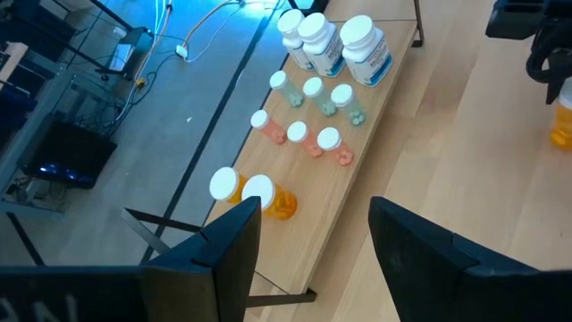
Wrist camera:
Advance the TCP 4in along its approach direction: would it remain short of the white cap near [259, 187]?
yes
Report the horizontal and vertical correction that brings the gripper in line with the white bottle near [366, 53]. [inches] Round it.
right 3in, then up 2in
Moving forward 4.4in along where it's aimed, does the hand stay short of the small medicine bottle near [279, 202]?
yes
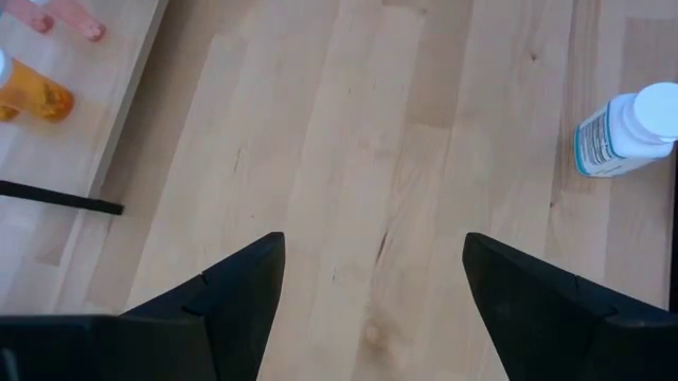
Advance the TCP 2.9in along its approach direction: would it remain short of the white cap near [655, 104]?
yes
Report the horizontal and vertical correction that brings the gripper in line with the white bottle. [inches] Round it.
right 7in, then up 0in
Moving forward 10in along where it's aimed, does the hand stay short of the white bottle?
no
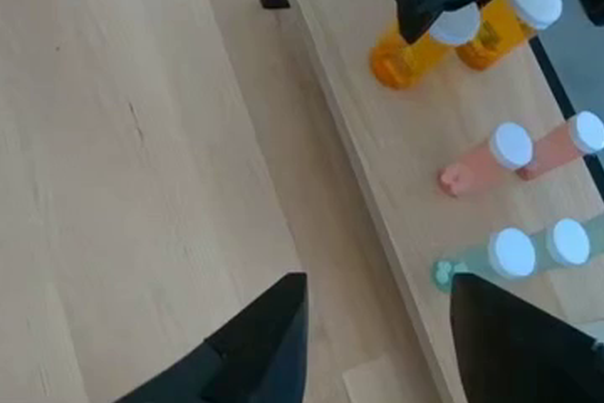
Advance the TCP 4in along its approach direction: would it remain short of the smooth white cap near [510, 242]?
yes
Moving forward 6in along where it's aimed, does the hand stay short of the small pink bottle near [484, 167]?
yes
